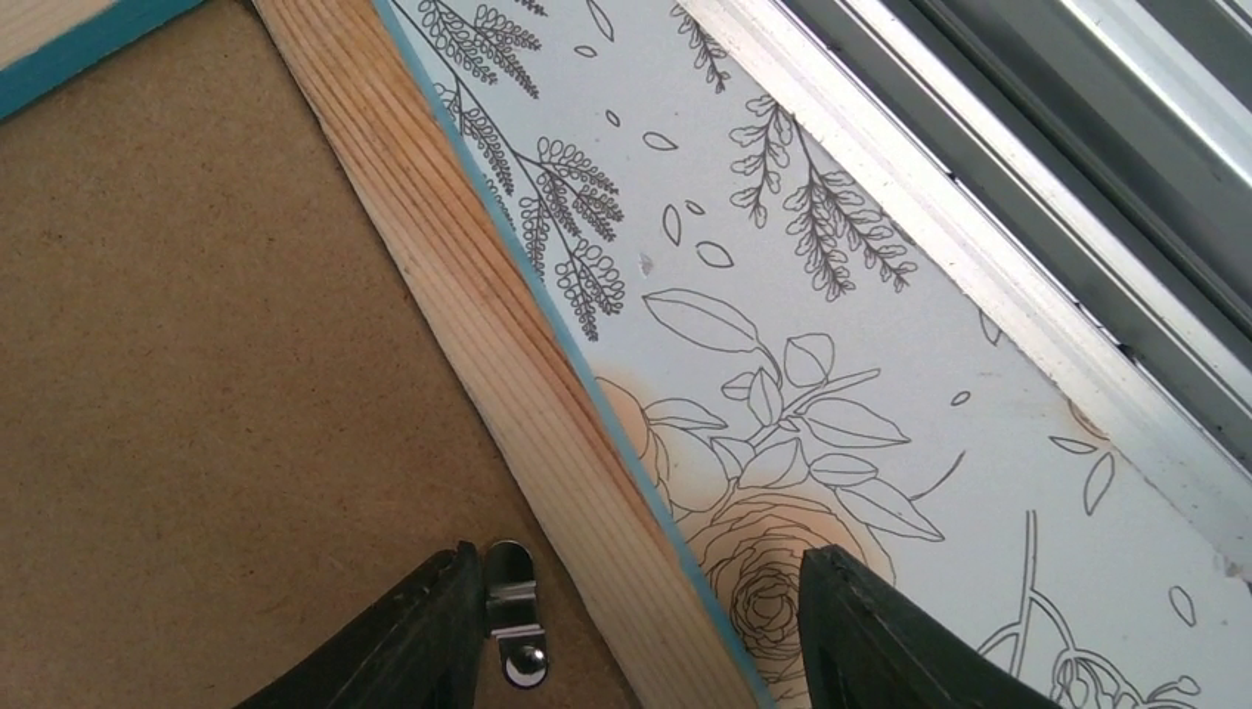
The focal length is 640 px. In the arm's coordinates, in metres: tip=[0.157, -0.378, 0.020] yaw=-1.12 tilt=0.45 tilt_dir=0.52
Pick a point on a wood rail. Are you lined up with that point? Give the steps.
Wood rail: at (487, 340)
Spot straight below the gripper: (643, 558)
Offset right in the picture ≈ -0.026 m
Offset up in the picture ≈ 0.037 m
Picture right, in the arm's axes = (cos(yaw), sin(yaw)) = (cos(-1.12), sin(-1.12)) = (0.436, -0.900)
Picture up, in the arm's axes = (-sin(yaw), cos(yaw)) = (0.900, 0.436)
Move = offset right × picture right + offset up × picture up = -0.026 × (0.436, -0.900) + 0.037 × (0.900, 0.436) = (0.022, 0.040) m
New position = tip + move = (0.157, -0.378) + (0.022, 0.040) = (0.179, -0.338) m
Distance to move = √(0.022² + 0.040²) = 0.046 m
Lined up (within 0.02 m)? 0.046 ≥ 0.02, so no
